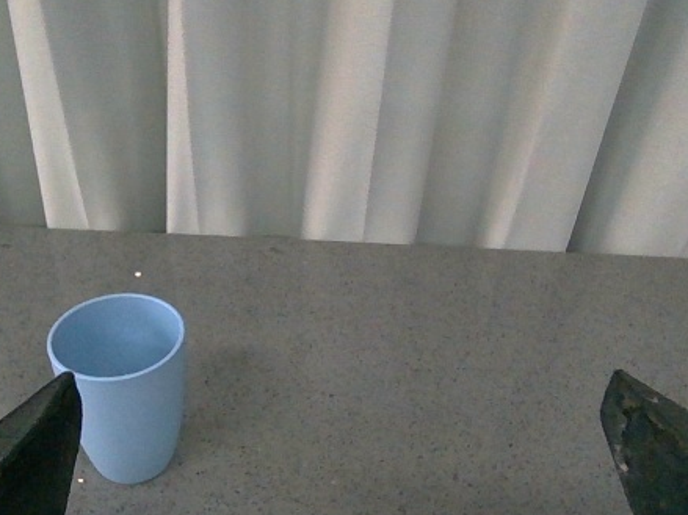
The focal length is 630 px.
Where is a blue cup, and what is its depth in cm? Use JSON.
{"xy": [118, 385], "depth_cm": 34.0}
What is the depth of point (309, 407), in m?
0.470
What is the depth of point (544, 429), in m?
0.456
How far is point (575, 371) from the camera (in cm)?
51.3
